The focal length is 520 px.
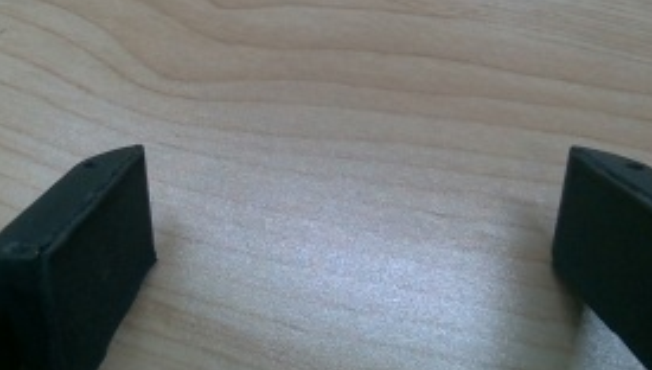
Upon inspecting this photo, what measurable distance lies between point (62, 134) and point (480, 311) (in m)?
0.096

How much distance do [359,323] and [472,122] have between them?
5.2cm

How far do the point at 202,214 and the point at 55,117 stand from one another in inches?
1.69

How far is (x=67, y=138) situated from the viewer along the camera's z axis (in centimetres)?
11.3

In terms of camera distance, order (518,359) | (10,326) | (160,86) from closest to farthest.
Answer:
(10,326) < (518,359) < (160,86)

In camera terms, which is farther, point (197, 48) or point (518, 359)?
point (197, 48)

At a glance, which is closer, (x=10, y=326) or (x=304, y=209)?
(x=10, y=326)

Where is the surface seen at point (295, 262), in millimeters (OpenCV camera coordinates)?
(-6, 15, 104)

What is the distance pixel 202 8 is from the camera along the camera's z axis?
13.0cm

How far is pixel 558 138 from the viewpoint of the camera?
11.8 centimetres

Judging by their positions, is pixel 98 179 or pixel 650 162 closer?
pixel 98 179

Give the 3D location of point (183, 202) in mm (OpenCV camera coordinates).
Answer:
(-30, 4, 108)

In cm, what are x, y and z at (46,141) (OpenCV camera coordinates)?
(-6.3, -1.0, 11.2)

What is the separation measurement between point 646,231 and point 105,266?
7.4 centimetres

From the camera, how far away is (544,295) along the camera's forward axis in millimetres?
103

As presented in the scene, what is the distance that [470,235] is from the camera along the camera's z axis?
4.23 inches

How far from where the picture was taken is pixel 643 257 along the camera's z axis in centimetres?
7.2

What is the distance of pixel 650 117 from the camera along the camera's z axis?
4.76 inches

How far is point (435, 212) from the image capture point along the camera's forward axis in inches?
4.30

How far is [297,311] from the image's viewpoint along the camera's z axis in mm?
100

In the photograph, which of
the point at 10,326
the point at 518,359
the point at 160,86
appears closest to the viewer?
the point at 10,326

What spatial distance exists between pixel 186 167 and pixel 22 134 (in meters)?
0.039
